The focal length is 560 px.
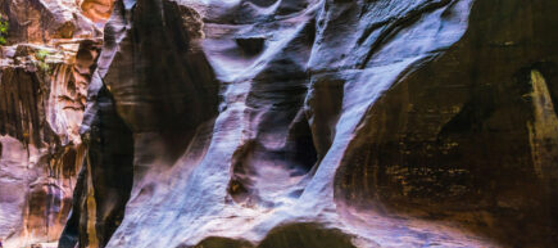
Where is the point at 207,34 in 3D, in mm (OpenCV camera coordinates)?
(-1459, -1759, 11238)

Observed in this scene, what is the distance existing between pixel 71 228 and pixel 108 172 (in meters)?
4.83

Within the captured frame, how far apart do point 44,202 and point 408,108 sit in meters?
18.3

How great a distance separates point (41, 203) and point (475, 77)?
62.3 ft

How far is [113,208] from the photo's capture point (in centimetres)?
1473

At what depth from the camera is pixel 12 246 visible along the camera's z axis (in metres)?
20.2

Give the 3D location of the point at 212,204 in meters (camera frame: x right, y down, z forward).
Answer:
(-1.09, 1.31, 8.97)

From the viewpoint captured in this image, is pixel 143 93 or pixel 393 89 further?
pixel 143 93

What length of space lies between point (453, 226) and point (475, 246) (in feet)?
1.33

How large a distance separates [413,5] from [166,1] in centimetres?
540

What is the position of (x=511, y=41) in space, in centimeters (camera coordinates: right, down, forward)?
(275, -96, 745)

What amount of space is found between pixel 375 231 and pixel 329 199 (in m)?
0.73

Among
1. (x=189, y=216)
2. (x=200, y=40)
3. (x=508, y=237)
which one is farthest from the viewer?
(x=200, y=40)

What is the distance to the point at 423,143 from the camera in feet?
26.2

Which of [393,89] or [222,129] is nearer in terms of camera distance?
[393,89]

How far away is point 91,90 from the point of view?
54.4ft

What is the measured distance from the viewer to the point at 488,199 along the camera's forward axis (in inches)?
310

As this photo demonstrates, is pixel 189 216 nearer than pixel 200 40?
Yes

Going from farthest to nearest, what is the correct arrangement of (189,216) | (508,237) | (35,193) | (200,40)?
(35,193), (200,40), (189,216), (508,237)

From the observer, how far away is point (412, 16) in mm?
8243

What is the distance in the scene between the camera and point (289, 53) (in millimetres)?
10411

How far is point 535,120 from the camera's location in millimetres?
7717

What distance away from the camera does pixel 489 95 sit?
7774 mm
